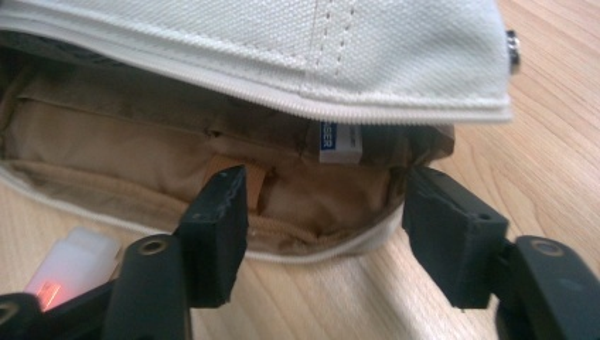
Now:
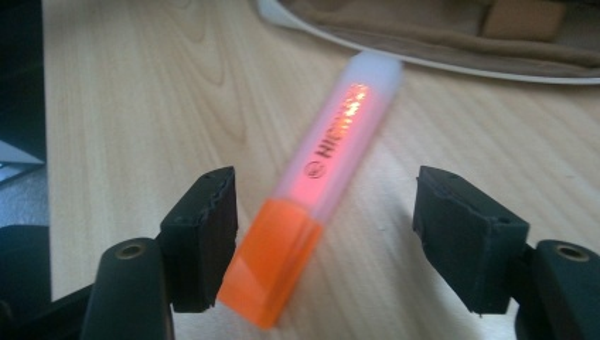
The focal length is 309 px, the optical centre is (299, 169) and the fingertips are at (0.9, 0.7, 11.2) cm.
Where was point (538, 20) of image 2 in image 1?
[252, 187]
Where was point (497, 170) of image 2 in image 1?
out of view
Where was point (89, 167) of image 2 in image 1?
out of view
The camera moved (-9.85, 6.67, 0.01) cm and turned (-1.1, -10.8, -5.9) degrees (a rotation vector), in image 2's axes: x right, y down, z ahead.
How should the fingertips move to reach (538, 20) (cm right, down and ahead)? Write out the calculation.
In image 1: (252, 187)
Lens distortion: small
Without the rotation = (252, 187) rotated by (1.1, 10.8, 5.9) degrees = (309, 179)
Shift in x = 309 - 538 = -229 px
Pixels from centre = 309 - 299 = 10 px
Depth = (focal length × move right - pixels from centre × move ahead) / shift = (309 × (-9.85) - 10 × 0.01) / (-229) = (-3043.65 - 0.1) / (-229) = -3043.75 / (-229) = 13.3 cm
Right of the camera = (x - centre x) × depth / focal length = (538 - 299) × 13.3 / 309 = 10.3 cm
Down from the camera = (y - centre y) × depth / focal length = (20 - 169) × 13.3 / 309 = -6.4 cm
Offset = (right, down, depth) - fingertips = (10.3, -6.4, 13.3) - (0.9, 0.7, 11.2) = (9.4, -7.1, 2.1) cm
Between the fingers? no
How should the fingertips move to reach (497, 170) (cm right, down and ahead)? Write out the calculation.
In image 1: out of view, so can't triangulate
Depth by eye ≈ 11.9 cm
Right of the camera = (x - centre x) × depth / focal length = (497 - 299) × 11.9 / 309 = 7.6 cm
Down from the camera = (y - centre y) × depth / focal length = (170 - 169) × 11.9 / 309 = 0.0 cm
Offset = (right, down, depth) - fingertips = (7.6, 0.0, 11.9) - (0.9, 0.7, 11.2) = (6.7, -0.7, 0.7) cm
Between the fingers? no
